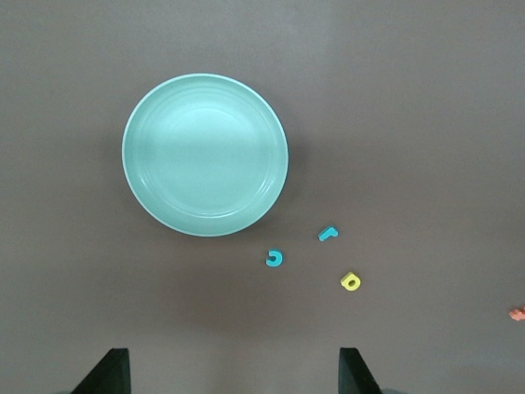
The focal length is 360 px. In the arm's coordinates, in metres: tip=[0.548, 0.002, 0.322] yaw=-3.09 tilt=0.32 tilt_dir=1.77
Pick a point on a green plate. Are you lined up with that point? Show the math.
Green plate: at (206, 150)
Spot straight below the gripper: (236, 169)
Error right in the image ≈ -0.037 m
Error up in the image ≈ 0.026 m
Image right, in the arm's axes = (cos(yaw), sin(yaw)) = (cos(-3.09), sin(-3.09)) = (-0.999, -0.052)
Image up, in the arm's axes = (-sin(yaw), cos(yaw)) = (0.052, -0.999)
Move = error right * image right + error up * image up = -0.037 * (-0.999, -0.052) + 0.026 * (0.052, -0.999) = (0.038, -0.024) m
New position = tip + move = (0.548, 0.002) + (0.038, -0.024) = (0.586, -0.022) m
Distance to move = sqrt(0.038^2 + (-0.024)^2) = 0.045 m
Lined up (within 0.02 m)? 0.045 >= 0.02, so no
